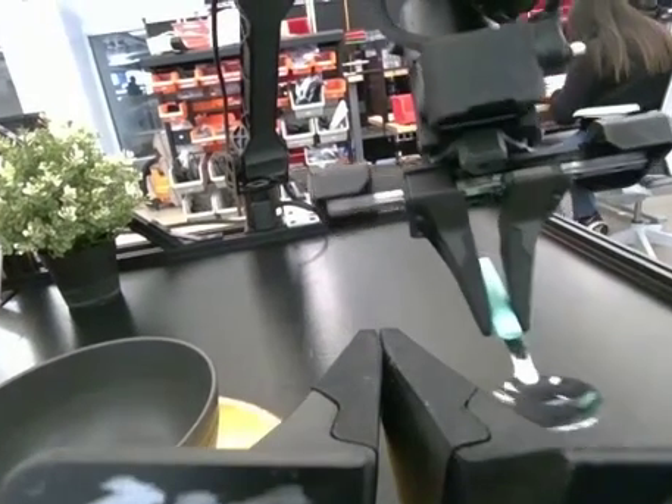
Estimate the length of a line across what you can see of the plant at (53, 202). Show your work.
Real size ≈ 13.8 cm
Edge pixels: (52, 125), (55, 256)
Size in pixels = √((55 - 52)² + (256 - 125)²) = 131 px
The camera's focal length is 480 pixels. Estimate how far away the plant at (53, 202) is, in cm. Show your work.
Depth = focal length · real size / size in pixels = 480 · 13.8 / 131 = 50.6 cm
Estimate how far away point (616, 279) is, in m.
0.47
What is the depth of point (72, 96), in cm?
423.1
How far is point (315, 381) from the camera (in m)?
0.38
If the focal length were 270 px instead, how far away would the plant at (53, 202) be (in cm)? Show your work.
Depth = focal length · real size / size in pixels = 270 · 13.8 / 131 = 28.4 cm
